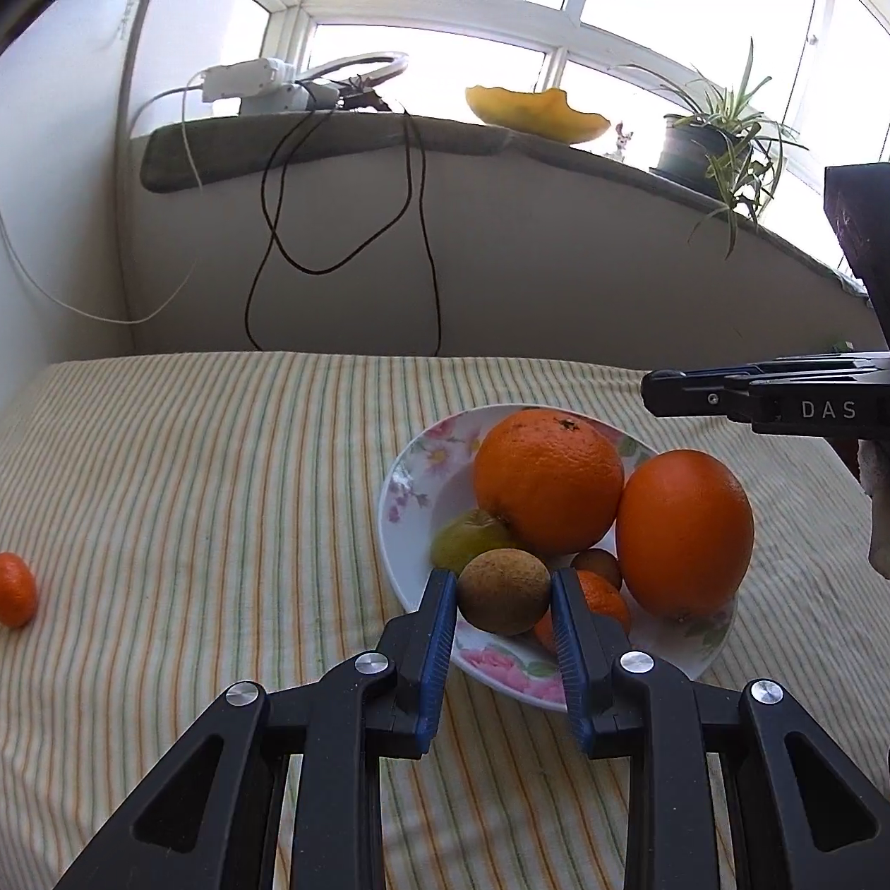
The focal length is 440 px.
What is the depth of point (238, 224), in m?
0.355
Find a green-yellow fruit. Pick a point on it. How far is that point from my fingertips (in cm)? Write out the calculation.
Where the fingertips would meet: pixel (502, 582), depth ≈ 13.1 cm
Green-yellow fruit: pixel (475, 533), depth ≈ 17.4 cm
Forward = object depth - fingertip depth = 17.4 - 13.1 = 4.3 cm
Right of the fingertips ≈ -1.1 cm
Down from the fingertips ≈ -0.9 cm
Straight-line distance = √(forward² + right² + down²) = √(4.3² + (-1.1)² + (-0.9)²) = 4.5 cm
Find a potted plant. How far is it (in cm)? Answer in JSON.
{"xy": [722, 151], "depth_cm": 37.5}
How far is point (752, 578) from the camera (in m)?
0.238
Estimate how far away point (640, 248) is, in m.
0.497
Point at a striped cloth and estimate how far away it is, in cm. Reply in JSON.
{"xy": [188, 504], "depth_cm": 18.8}
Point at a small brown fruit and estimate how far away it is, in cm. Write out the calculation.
Position in the image: (506, 584)
Edge pixels: (456, 592), (550, 592)
Apparent size = 550 - 456 = 94 px
Physical size ≈ 2.4 cm
Depth = focal length × physical size / apparent size = 440 × 2.4 / 94 = 11.2 cm
